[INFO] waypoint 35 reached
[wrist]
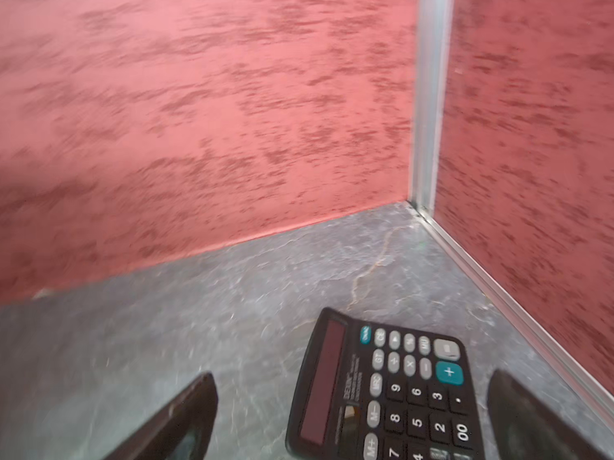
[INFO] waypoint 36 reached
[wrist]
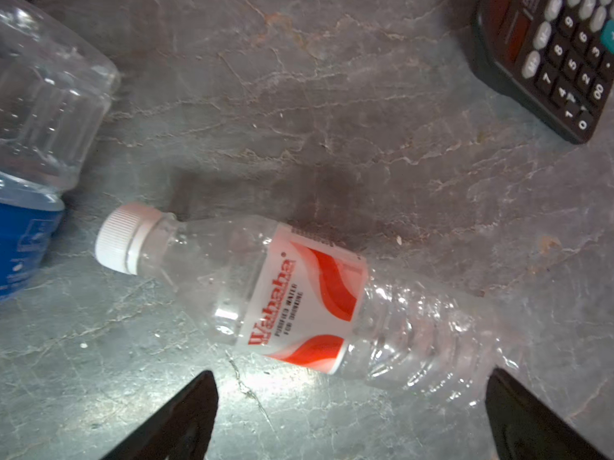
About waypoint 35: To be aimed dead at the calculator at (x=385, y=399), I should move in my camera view down.
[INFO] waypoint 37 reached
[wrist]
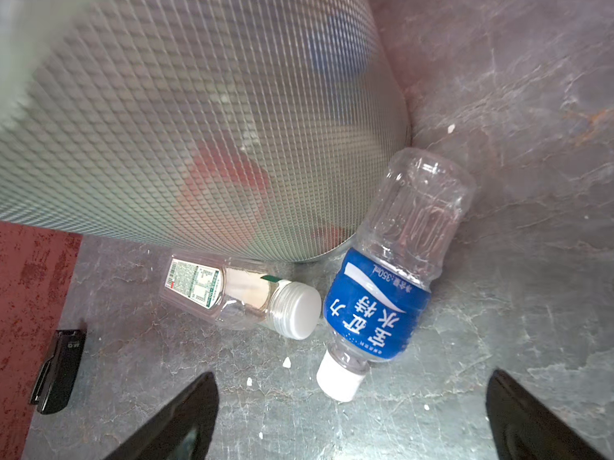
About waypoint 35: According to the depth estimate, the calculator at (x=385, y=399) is 226 mm from the camera.
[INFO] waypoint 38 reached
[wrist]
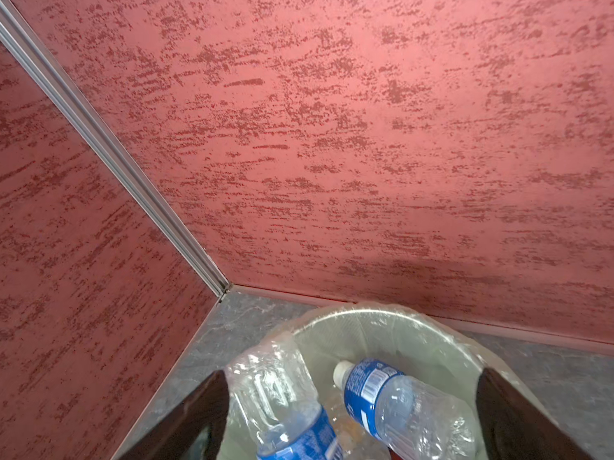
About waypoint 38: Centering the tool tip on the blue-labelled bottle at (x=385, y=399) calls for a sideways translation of 39 mm to the right.
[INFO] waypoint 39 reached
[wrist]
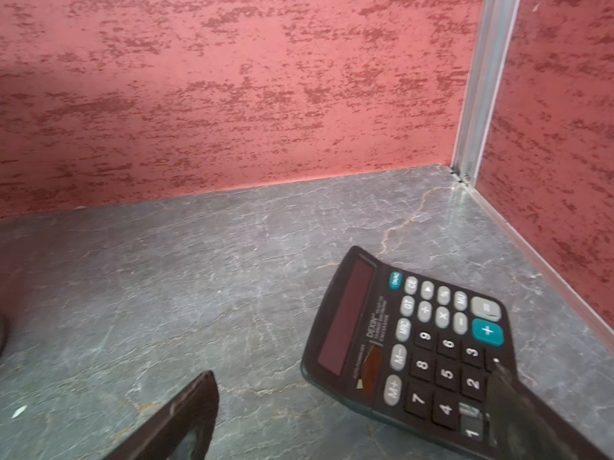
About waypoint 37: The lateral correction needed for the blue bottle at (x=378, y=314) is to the right.
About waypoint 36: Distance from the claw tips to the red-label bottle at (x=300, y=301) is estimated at 42 mm.
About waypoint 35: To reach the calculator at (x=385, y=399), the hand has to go right.
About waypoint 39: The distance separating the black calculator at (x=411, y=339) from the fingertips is 125 mm.
